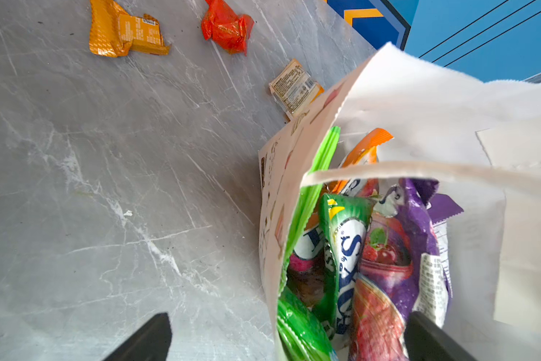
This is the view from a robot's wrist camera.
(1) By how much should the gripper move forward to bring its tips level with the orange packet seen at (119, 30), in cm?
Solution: 26.7
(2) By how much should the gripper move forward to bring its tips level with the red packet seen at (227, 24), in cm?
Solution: 33.7
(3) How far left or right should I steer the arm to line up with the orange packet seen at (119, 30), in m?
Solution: left: 0.191
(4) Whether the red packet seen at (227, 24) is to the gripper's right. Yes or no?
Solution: No.
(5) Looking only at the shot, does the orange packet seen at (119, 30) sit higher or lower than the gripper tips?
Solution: Higher.
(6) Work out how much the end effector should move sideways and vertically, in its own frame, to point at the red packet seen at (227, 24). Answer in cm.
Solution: left: 8.1 / up: 12.4
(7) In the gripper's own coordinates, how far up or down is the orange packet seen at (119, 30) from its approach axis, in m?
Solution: up: 0.112
